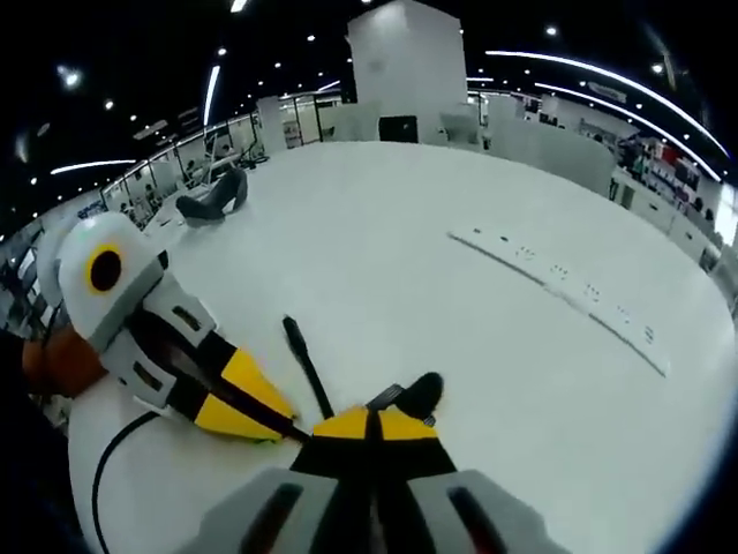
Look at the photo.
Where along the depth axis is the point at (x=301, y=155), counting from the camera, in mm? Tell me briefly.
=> Around 972 millimeters.
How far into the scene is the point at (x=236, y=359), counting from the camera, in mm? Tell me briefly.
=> 118 millimeters from the camera.
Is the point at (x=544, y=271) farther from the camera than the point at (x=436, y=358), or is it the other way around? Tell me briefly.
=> Farther: the point at (x=544, y=271)
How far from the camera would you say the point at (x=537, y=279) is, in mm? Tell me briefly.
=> Roughly 189 millimeters.
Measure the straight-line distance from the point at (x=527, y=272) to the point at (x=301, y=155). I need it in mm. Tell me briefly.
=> ~1108 millimeters
